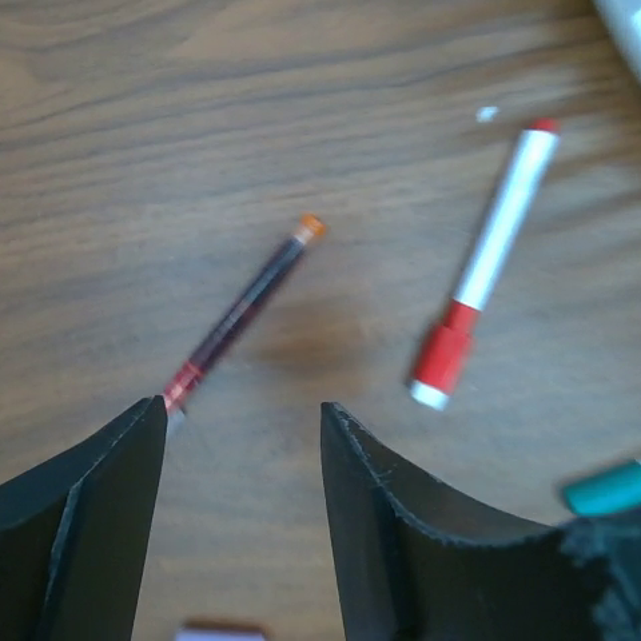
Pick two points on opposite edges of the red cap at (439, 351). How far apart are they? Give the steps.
Actual size: about 1.6 cm
Opposite edges: (423, 345), (464, 361)
Apparent size = sqrt((464 - 423)^2 + (361 - 345)^2) = 44 px
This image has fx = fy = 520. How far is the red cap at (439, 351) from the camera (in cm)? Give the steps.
Distance from the camera = focal length * actual size / apparent size = 520 * 1.6 / 44 = 18.9 cm
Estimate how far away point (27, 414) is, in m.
0.233
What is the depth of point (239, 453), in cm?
22.3
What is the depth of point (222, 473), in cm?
22.5
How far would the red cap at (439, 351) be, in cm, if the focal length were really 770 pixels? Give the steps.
Distance from the camera = focal length * actual size / apparent size = 770 * 1.6 / 44 = 28.0 cm
